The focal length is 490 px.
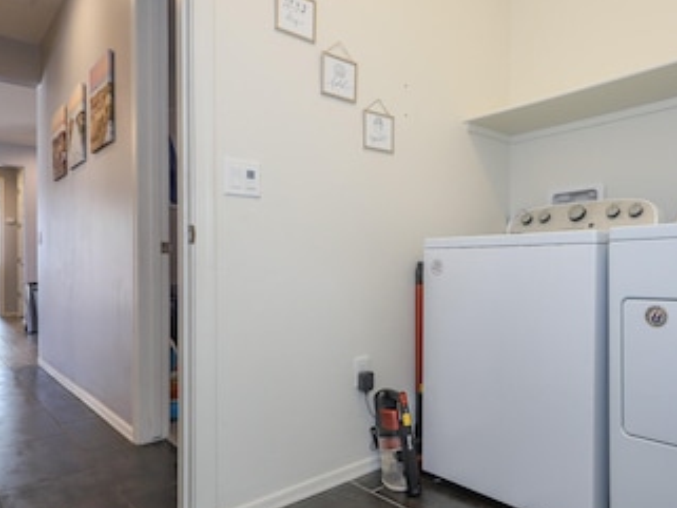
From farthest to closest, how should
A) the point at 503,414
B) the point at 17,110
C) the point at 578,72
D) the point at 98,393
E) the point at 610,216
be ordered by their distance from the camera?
the point at 17,110 → the point at 98,393 → the point at 578,72 → the point at 610,216 → the point at 503,414

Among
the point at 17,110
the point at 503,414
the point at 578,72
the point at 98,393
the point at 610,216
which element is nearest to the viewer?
the point at 503,414

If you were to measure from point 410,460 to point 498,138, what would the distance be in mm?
1451

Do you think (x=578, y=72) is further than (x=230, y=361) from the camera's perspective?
Yes

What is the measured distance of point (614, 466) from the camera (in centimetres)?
111

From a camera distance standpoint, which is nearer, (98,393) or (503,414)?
(503,414)

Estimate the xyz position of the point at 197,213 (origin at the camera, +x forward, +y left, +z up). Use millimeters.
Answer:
(1442, 353, 103)

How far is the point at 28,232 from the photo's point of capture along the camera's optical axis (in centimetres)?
760

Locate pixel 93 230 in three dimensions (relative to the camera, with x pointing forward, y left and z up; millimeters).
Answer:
(2946, 1234, 110)

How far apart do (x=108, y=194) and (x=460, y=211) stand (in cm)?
174

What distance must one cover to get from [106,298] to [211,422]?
151 centimetres

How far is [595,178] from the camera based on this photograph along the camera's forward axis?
186cm

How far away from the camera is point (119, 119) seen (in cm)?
252

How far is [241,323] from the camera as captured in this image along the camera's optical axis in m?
1.49

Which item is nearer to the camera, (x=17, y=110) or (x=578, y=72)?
(x=578, y=72)

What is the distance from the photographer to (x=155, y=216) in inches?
91.3

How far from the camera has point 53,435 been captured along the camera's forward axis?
243 centimetres

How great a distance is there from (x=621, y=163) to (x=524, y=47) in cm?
78

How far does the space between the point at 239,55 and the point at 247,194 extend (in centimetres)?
40

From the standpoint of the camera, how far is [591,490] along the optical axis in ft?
3.75

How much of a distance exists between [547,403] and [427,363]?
475 mm

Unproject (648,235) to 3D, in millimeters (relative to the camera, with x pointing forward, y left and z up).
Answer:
(1067, -751, 46)

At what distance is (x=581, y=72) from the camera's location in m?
1.94
